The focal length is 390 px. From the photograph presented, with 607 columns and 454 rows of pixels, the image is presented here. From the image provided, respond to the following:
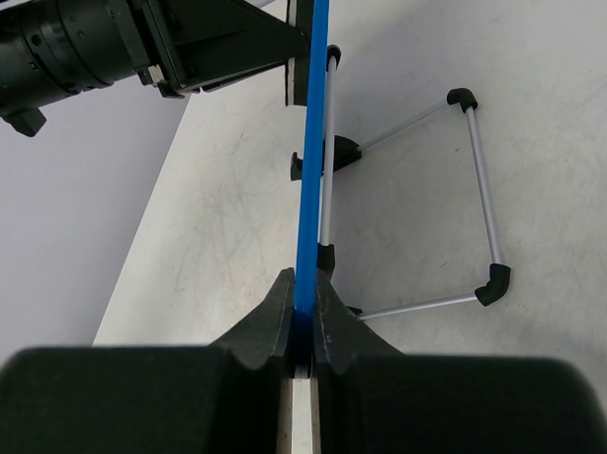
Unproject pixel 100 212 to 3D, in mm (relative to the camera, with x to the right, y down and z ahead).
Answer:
(-380, -27, 719)

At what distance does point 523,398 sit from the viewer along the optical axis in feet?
0.102

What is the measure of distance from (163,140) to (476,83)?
639mm

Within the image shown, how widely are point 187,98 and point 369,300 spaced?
64.9 cm

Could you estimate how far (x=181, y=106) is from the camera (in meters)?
0.781

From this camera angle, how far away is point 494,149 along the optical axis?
253 millimetres

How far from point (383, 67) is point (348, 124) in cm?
6.1

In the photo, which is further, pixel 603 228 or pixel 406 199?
pixel 406 199

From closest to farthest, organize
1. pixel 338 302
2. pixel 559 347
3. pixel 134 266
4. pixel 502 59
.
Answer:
pixel 338 302 < pixel 559 347 < pixel 502 59 < pixel 134 266

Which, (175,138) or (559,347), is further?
(175,138)

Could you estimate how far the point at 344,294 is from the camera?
0.305 meters

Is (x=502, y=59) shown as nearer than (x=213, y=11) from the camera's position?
No

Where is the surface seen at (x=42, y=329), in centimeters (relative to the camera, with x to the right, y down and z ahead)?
(-47.3, 18.5, 68.9)

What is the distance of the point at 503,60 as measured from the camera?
10.67 inches

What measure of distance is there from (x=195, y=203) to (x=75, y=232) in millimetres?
289

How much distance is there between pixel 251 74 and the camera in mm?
277

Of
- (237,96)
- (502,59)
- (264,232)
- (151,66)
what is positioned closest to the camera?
(151,66)

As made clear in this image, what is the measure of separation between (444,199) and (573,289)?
9.8cm

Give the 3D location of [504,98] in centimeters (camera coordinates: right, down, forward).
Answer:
(13.6, -8.7, 26.1)

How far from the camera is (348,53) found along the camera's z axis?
411 mm

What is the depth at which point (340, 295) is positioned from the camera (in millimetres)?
308

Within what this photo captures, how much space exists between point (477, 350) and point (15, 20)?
1.086 feet

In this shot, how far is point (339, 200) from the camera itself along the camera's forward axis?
346mm
